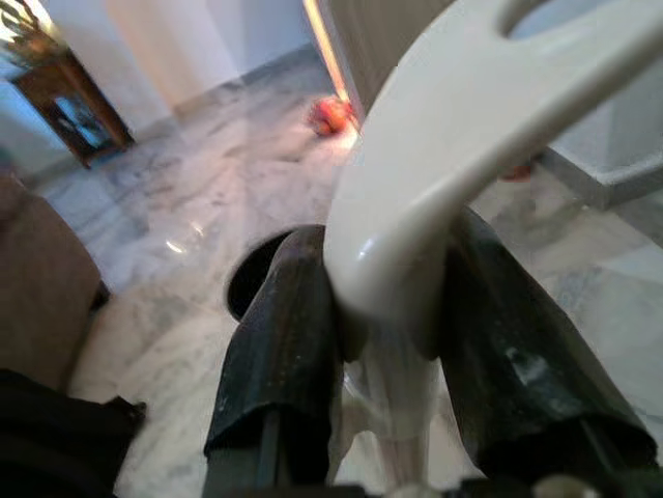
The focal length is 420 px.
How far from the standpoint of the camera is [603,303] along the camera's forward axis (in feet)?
2.90

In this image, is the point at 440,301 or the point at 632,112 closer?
the point at 440,301

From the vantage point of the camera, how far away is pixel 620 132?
91.4 cm

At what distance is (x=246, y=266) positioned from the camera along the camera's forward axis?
37.93 inches

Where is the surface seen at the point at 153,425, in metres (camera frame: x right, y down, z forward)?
(-0.448, 0.465, 1.064)

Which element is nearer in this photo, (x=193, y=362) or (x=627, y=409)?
(x=627, y=409)

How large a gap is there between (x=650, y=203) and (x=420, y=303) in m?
1.21

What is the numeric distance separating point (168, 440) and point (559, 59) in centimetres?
115.6

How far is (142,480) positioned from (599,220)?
1.25 metres

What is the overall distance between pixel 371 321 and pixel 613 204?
46.80 inches

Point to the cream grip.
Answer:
(415, 250)

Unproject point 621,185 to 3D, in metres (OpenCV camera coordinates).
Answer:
(0.691, -0.137, 0.990)

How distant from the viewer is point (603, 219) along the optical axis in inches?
40.14

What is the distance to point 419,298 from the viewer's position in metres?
0.07

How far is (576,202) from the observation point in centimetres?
108.7

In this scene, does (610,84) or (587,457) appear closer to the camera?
(587,457)

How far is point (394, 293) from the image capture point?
64mm

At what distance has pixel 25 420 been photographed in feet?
2.96
